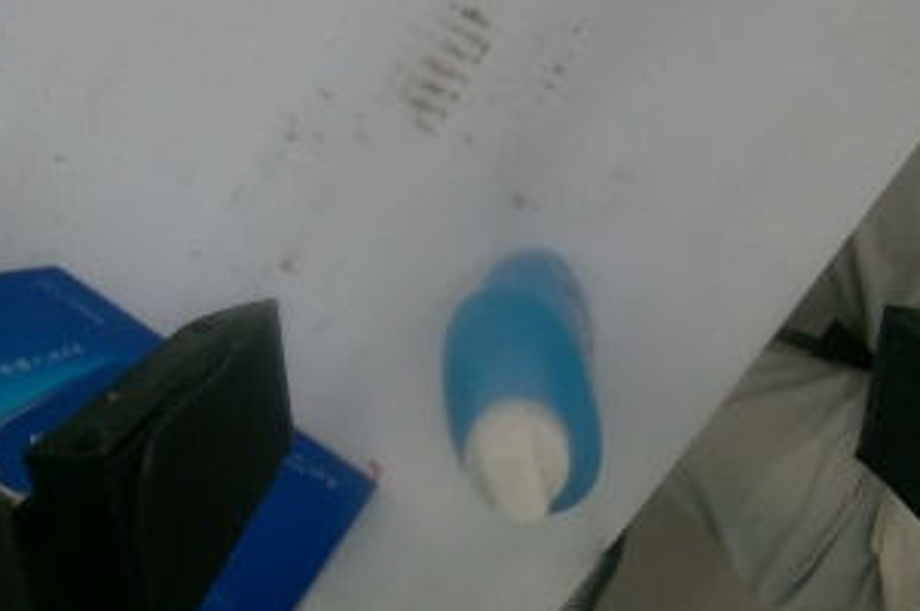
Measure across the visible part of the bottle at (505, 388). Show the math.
True size ≈ 4.9 cm
Edges: (448, 394), (588, 380)
Apparent size = √((588 − 448)² + (394 − 380)²) = 141 px
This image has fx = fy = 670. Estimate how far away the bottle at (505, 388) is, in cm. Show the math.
Distance from the camera = focal length × true size / apparent size = 670 × 4.9 / 141 = 23.3 cm
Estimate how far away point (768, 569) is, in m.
0.52
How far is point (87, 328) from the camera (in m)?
0.37
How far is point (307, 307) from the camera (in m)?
0.40
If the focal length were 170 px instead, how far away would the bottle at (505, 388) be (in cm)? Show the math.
Distance from the camera = focal length × true size / apparent size = 170 × 4.9 / 141 = 5.9 cm
